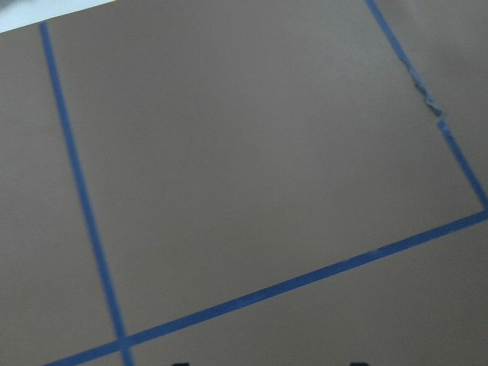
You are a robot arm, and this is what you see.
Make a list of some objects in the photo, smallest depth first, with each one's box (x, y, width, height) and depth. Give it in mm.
- blue tape: [46, 210, 442, 156], 345 mm
- blue tape: [40, 22, 93, 344], 360 mm
- blue tape: [438, 118, 50, 92], 399 mm

